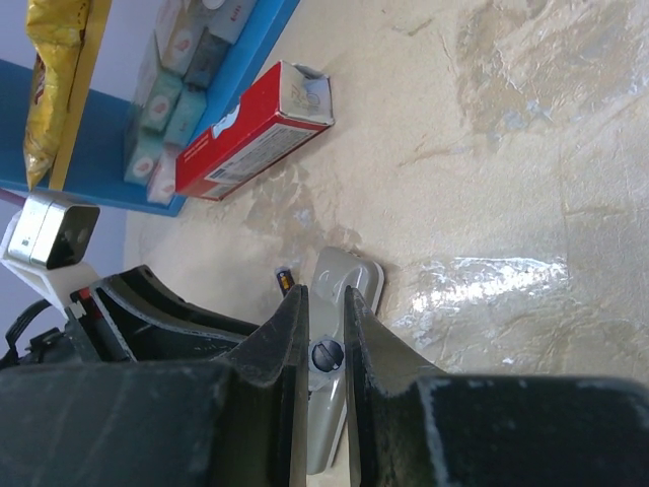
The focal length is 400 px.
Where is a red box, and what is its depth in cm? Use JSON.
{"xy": [282, 111], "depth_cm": 25.5}
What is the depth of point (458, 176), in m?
0.196
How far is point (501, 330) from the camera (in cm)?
16.9
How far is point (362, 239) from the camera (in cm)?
24.4
